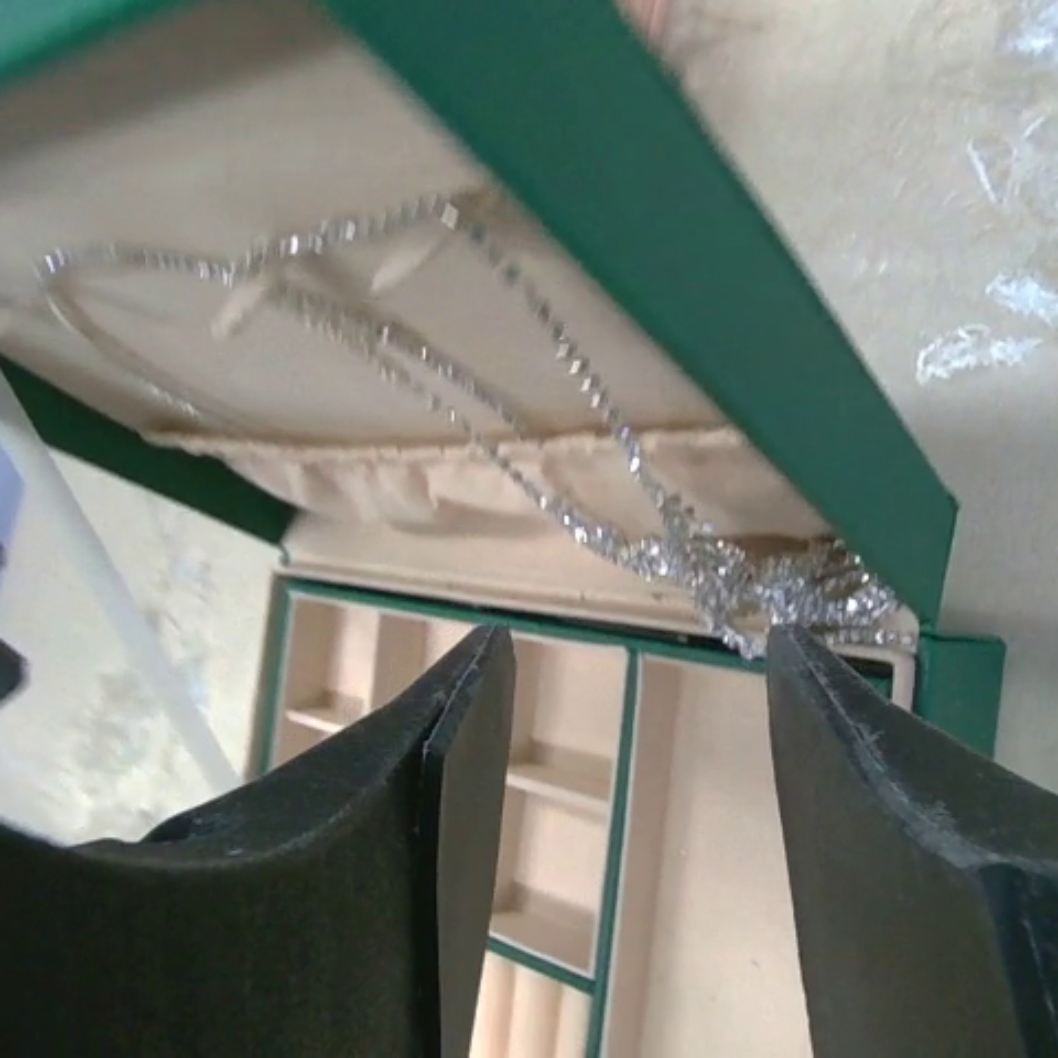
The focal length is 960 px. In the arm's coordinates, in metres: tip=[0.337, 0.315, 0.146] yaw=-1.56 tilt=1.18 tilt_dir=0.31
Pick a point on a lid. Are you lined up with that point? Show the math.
Lid: at (543, 82)
Where the gripper would land if it went straight down: (930, 677)
Gap right in the picture: about 0.031 m (measured parallel to the ground, though from here the point appears left of the landing spot)
Gap up in the picture: about 0.050 m
Picture right, in the arm's axes = (cos(yaw), sin(yaw)) = (cos(-1.56), sin(-1.56)) = (0.011, -1.000)
Picture up, in the arm's axes = (-sin(yaw), cos(yaw)) = (1.000, 0.011)
Move = gap right * picture right + gap up * picture up = 0.031 * (0.011, -1.000) + 0.050 * (1.000, 0.011) = (0.050, -0.030) m
New position = tip + move = (0.337, 0.315) + (0.050, -0.030) = (0.387, 0.285) m
Length of the move = sqrt(0.050^2 + (-0.030)^2) = 0.058 m
Lined up (within 0.02 m)? 0.058 >= 0.02, so no
